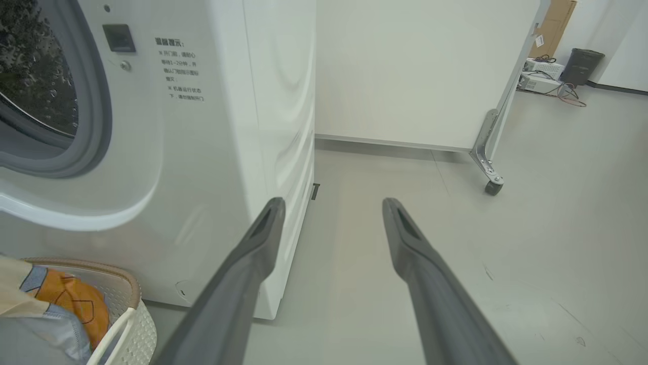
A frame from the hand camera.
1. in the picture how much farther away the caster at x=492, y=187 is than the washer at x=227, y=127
by 56.0 cm
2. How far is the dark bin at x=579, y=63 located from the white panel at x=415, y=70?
Around 240.6 cm, point to point.
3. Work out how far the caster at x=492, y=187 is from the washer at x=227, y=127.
I'd say 83.4 cm.
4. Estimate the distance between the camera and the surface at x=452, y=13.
Approximately 64.0 cm.
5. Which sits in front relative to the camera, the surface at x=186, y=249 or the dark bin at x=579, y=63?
The surface at x=186, y=249 is the nearer one.
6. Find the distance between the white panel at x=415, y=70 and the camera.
Depth: 73.4 cm.
